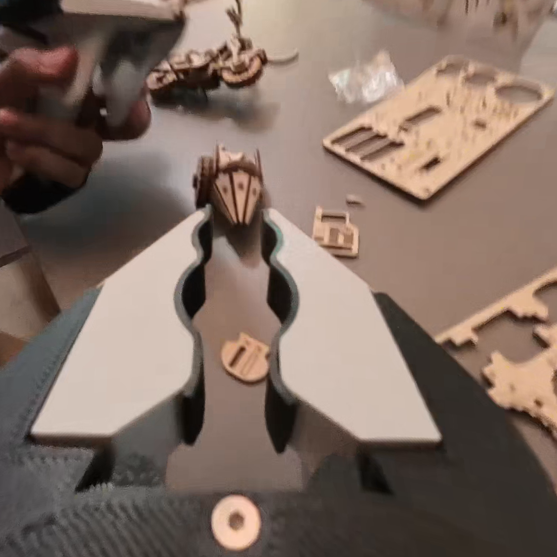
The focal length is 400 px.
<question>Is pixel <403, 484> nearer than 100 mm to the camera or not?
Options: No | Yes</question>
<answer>Yes</answer>
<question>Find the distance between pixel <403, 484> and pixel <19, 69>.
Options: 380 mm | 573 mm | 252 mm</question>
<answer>252 mm</answer>
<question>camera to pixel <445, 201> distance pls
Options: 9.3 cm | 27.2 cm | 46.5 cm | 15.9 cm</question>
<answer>27.2 cm</answer>
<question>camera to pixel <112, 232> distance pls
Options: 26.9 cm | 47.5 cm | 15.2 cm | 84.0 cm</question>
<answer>26.9 cm</answer>
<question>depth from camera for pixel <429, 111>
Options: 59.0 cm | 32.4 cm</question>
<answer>32.4 cm</answer>
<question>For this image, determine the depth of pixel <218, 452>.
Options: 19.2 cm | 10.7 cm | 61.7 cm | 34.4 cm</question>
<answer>19.2 cm</answer>
